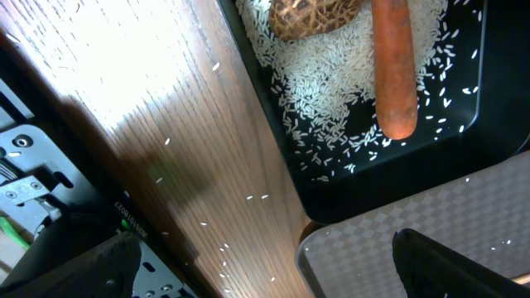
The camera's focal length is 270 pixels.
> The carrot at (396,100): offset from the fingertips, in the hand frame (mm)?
Right 92 millimeters, then up 20 millimeters, then forward 114 millimeters.
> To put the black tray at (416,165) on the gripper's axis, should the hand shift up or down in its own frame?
Down.
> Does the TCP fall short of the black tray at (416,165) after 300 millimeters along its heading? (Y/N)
N.
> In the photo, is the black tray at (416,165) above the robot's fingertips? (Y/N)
Y.
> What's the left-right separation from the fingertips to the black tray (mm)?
Right 137 millimeters.
